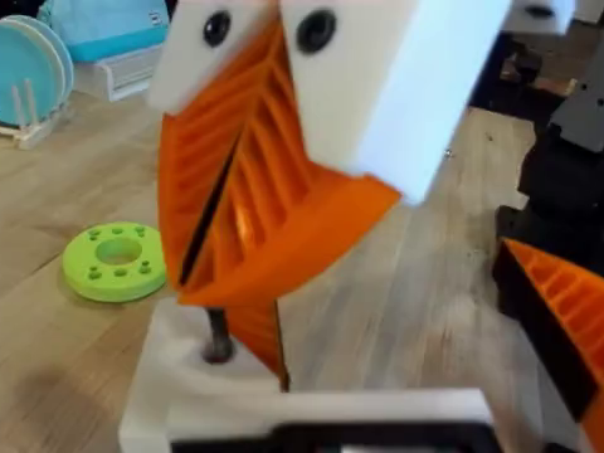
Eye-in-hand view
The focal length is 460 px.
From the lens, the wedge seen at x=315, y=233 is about 11.9 cm away.
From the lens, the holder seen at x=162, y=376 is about 10.5 cm away.
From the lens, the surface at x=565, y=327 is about 10.5 cm away.
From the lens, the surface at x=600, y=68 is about 38.0 cm away.
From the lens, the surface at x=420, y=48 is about 10.9 cm away.
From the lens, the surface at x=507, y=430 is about 33.0 cm away.
